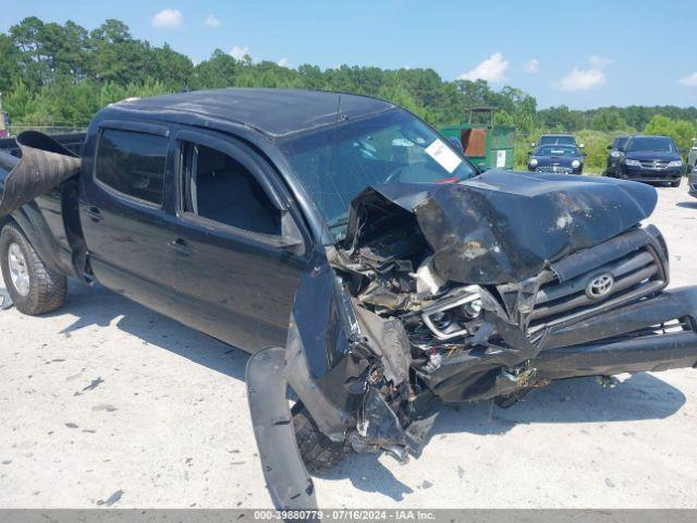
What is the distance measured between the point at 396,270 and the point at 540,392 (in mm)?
1549

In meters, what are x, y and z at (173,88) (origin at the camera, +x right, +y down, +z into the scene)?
(-19.68, -19.44, 68.38)

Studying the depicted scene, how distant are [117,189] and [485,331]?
294cm

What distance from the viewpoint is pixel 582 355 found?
3006 mm

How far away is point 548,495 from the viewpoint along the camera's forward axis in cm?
301

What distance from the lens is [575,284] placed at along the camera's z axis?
9.79 feet

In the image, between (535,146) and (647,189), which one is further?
(535,146)

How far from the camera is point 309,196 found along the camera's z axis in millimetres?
3340

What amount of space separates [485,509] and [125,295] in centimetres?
302

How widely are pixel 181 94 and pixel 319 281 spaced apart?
9.05ft

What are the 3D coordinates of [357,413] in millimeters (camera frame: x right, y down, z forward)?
(41, 680, 2717)

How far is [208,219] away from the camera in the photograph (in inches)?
148

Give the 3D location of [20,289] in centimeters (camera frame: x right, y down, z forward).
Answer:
(-303, 26, 560)

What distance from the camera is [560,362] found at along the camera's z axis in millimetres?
3006

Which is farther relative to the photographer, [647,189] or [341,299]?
[647,189]

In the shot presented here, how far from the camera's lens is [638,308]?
3061 millimetres

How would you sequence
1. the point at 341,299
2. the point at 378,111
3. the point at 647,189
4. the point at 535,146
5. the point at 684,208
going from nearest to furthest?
the point at 341,299, the point at 647,189, the point at 378,111, the point at 684,208, the point at 535,146

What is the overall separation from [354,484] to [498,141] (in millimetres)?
15342

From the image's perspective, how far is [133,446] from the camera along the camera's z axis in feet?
11.7

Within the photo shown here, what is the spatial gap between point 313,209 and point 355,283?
517 millimetres

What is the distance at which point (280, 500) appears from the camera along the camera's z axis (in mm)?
2568

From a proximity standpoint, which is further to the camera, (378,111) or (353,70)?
(353,70)

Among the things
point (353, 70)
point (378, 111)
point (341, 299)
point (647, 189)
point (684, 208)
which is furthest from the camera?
point (353, 70)
